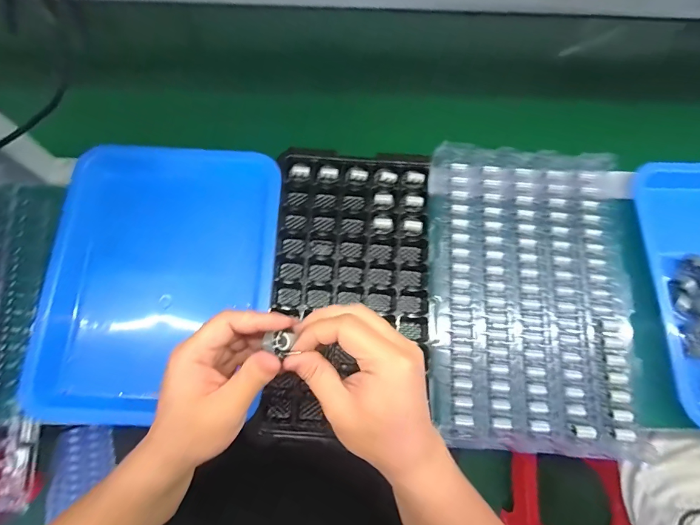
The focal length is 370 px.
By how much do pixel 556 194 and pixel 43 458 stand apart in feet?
2.30

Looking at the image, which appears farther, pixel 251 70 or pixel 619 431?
pixel 251 70

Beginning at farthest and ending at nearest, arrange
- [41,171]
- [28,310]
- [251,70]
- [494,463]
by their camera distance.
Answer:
[494,463], [251,70], [41,171], [28,310]

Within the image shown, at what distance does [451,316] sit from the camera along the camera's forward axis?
0.46m

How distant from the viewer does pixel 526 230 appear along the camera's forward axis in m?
0.49

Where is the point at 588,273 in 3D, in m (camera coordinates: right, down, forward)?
(0.296, 0.013, 0.485)

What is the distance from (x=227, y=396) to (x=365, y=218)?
0.28 meters

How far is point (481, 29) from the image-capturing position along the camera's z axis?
2.188ft

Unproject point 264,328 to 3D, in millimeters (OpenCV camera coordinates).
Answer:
(-66, 50, 282)

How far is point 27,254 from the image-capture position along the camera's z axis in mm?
419

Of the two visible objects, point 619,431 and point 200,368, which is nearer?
point 200,368

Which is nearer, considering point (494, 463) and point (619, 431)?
point (619, 431)

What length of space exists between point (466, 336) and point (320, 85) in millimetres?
470

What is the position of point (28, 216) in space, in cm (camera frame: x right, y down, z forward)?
(-38.4, -5.6, 42.3)

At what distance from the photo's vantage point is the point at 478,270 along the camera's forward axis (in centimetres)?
47.7

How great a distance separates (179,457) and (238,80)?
0.51 metres

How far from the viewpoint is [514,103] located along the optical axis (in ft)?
2.37

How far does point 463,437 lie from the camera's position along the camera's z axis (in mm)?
416

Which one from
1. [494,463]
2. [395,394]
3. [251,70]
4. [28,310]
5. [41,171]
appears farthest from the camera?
[494,463]

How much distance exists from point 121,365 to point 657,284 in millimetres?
750

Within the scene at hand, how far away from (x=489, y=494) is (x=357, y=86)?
1156mm

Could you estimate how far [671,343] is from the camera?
467 millimetres

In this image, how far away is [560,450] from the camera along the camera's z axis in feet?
1.37
